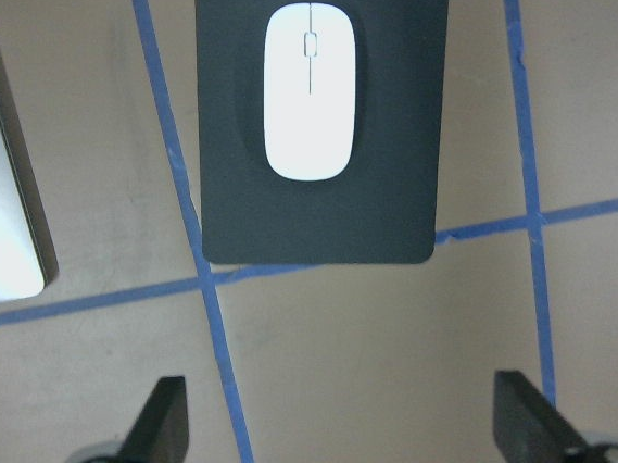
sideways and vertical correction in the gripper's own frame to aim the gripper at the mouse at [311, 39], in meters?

left: 0.005, up: 0.141

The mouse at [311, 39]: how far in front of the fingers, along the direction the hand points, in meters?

0.171

